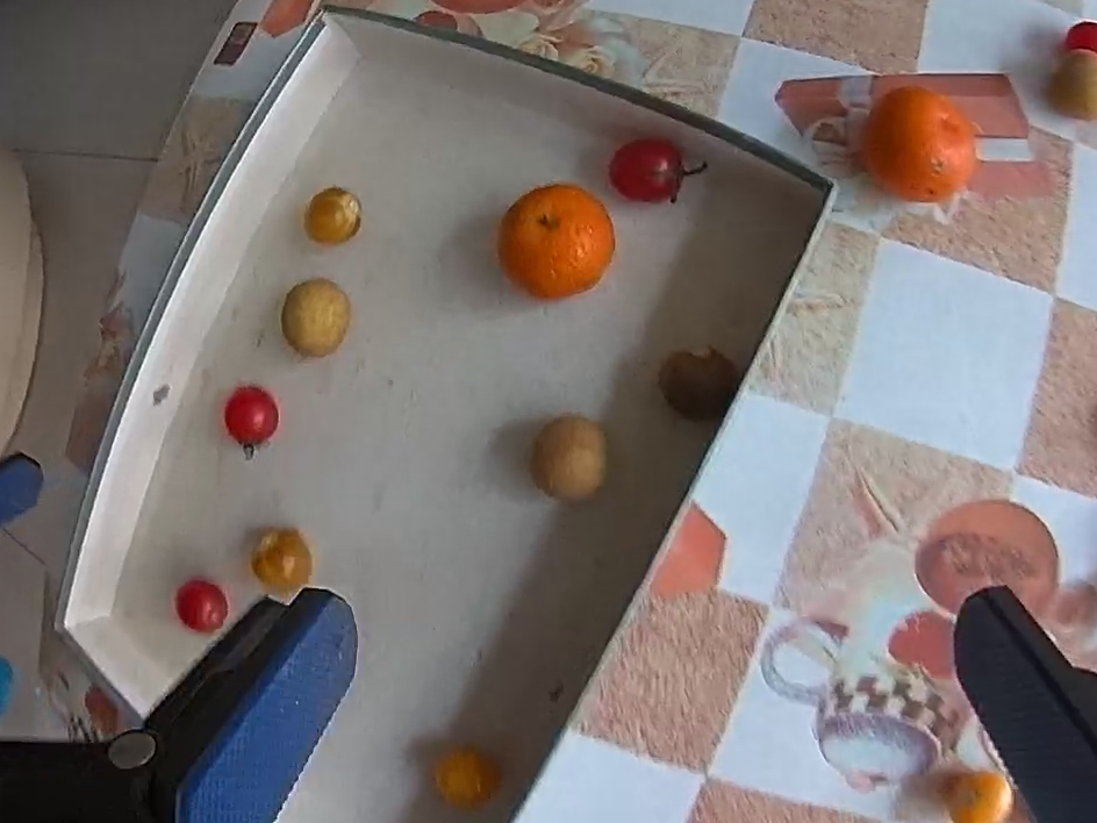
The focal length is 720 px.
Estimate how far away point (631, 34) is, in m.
0.25
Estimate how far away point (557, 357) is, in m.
0.24
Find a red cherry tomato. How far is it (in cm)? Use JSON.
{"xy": [1087, 36], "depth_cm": 21.2}
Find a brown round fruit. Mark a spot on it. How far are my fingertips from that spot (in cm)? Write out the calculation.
Where the fingertips would meet: at (659, 589), depth ≈ 12.9 cm
Brown round fruit: at (569, 445), depth ≈ 21.1 cm
Ahead = object depth - fingertip depth = 21.1 - 12.9 = 8.2 cm
Right of the fingertips ≈ -2.6 cm
Down from the fingertips ≈ -2.1 cm
Distance = √(ahead² + right² + down²) = √(8.2² + (-2.6)² + (-2.1)²) = 8.9 cm
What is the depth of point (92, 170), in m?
1.00
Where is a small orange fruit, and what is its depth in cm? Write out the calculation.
Location: (557, 241)
Edge pixels: (498, 255), (612, 227)
Size in the image = √((612 - 498)² + (255 - 227)²) = 117 px
Real size ≈ 3.7 cm
Depth = focal length × real size / size in the image = 720 × 3.7 / 117 = 22.8 cm
